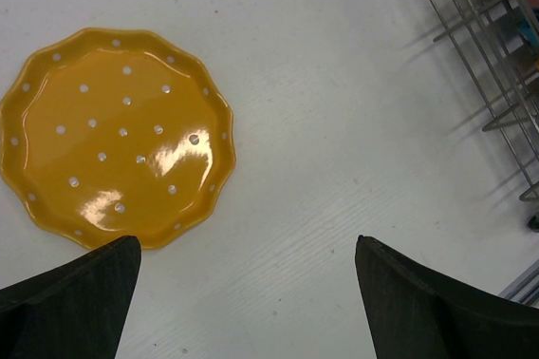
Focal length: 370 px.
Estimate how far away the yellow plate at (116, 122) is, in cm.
30.3
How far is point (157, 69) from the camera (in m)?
0.335
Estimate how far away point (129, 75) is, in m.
0.329
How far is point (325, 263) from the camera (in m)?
0.378
